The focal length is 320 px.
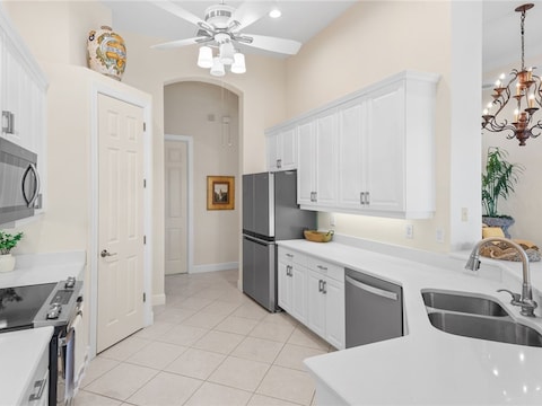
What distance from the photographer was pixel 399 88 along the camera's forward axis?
8.74 ft

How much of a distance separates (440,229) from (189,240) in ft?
14.4

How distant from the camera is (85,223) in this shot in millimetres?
2781

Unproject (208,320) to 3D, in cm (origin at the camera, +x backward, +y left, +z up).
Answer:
(-377, 74, -138)

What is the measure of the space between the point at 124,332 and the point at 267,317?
1576 millimetres

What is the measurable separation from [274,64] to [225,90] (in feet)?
4.68

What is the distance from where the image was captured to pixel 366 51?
11.6 feet

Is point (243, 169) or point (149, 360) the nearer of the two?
point (149, 360)

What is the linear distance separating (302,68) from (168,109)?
2546mm

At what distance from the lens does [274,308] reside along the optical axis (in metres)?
4.00

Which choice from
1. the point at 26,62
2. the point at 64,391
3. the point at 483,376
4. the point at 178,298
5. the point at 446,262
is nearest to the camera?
the point at 483,376

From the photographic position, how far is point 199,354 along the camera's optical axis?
2.97 metres

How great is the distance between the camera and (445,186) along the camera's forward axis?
106 inches

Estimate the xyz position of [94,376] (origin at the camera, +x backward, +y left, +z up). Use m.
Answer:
(-2.55, 1.43, -1.40)

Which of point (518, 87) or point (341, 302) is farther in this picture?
point (518, 87)

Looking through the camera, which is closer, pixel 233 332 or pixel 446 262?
pixel 446 262

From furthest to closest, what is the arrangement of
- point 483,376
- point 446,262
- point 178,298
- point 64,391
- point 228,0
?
point 178,298 → point 228,0 → point 446,262 → point 64,391 → point 483,376

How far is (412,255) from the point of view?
9.58 ft

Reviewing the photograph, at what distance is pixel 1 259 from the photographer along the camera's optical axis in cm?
236

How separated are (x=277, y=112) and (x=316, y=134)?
1.59 meters

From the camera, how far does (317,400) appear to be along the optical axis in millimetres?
1080

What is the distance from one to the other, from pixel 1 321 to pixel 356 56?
3.81 metres

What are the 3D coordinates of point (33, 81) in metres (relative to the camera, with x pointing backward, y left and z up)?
(-2.28, 1.74, 0.89)
